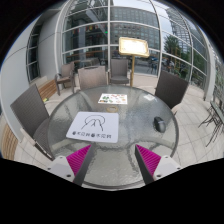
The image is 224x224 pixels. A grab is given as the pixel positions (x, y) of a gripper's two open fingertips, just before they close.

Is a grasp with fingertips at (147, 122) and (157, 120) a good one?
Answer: No

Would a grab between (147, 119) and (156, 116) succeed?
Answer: No

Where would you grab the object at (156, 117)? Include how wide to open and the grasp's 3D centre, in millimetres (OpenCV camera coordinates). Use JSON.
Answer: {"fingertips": [[153, 123], [166, 130]], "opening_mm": 86, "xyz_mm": [270, 87, 436]}

